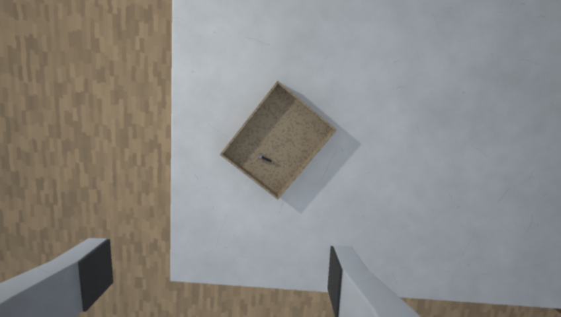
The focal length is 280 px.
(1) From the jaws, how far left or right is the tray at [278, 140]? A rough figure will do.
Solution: 1 in right
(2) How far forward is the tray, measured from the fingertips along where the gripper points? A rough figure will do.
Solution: 11 in
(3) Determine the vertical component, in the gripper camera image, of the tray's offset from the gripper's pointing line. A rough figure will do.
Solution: 1 in up
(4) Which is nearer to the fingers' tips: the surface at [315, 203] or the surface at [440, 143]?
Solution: the surface at [315, 203]
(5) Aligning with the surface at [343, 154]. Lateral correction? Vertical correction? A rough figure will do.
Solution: 5 in right / 0 in up
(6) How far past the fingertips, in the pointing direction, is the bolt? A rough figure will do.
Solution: 11 in
